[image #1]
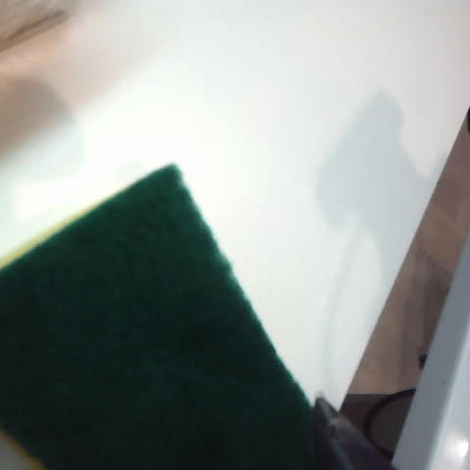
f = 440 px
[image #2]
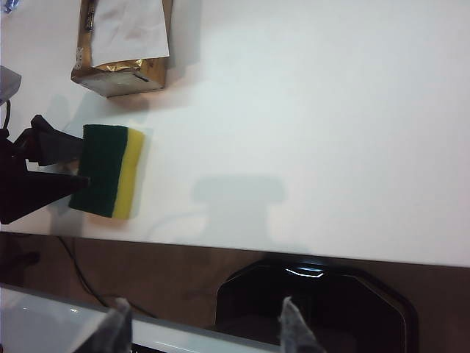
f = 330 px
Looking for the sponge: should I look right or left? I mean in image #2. left
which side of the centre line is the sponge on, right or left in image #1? left
